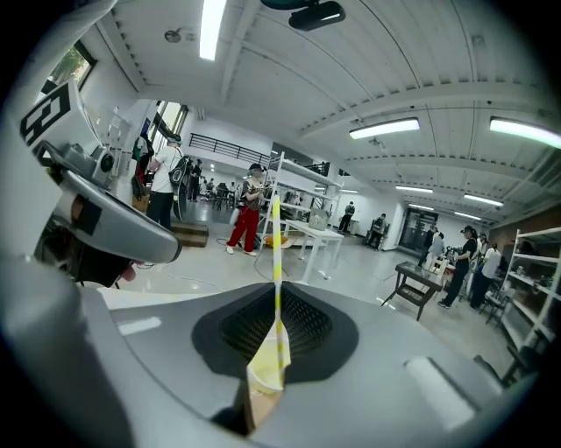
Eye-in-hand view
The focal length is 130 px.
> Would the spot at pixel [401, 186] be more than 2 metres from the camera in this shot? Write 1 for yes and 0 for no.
1
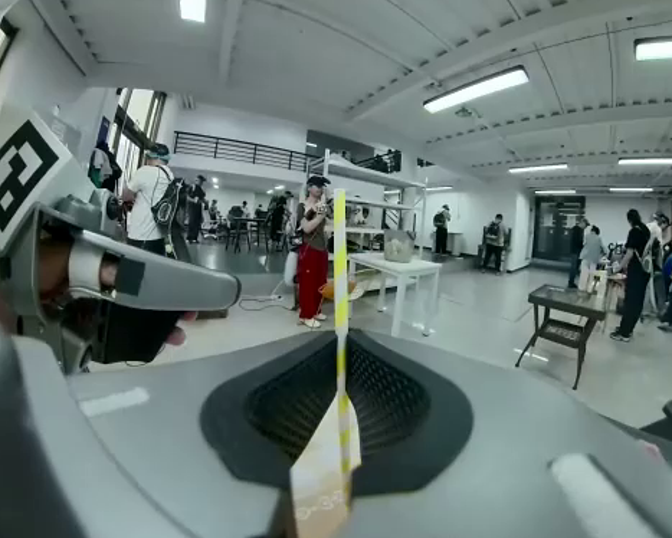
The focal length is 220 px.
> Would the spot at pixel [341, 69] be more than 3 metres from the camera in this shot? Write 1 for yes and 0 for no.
0
